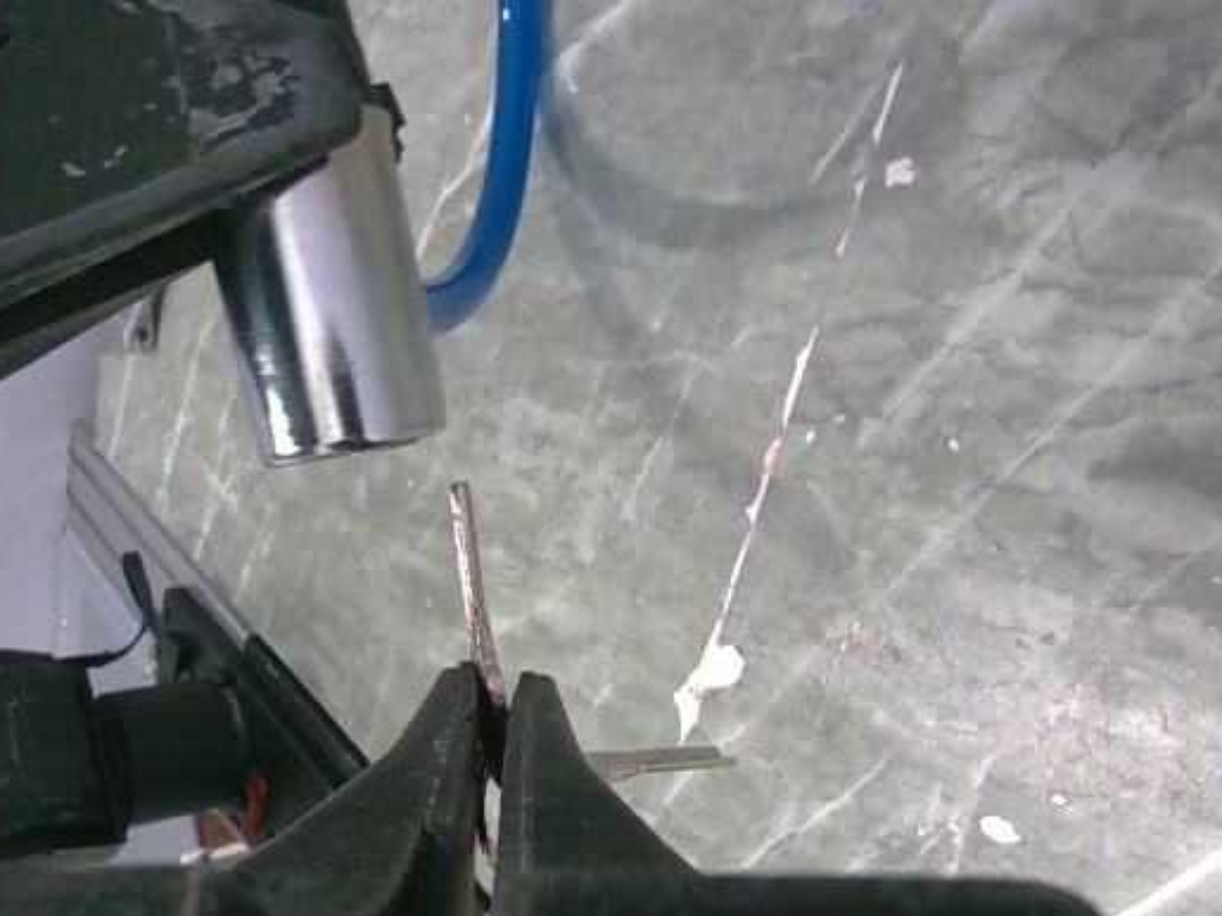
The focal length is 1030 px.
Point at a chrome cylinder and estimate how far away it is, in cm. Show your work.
Pixel: (316, 262)
Edges: (301, 182), (354, 452)
Size in pixels = sqrt((354 - 301)**2 + (452 - 182)**2) = 275 px
Physical size ~ 3.1 cm
Distance from the camera = focal length * physical size / size in pixels = 1030 * 3.1 / 275 = 11.6 cm
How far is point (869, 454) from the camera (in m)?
0.233
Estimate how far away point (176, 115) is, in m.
0.108
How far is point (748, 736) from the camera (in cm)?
26.7
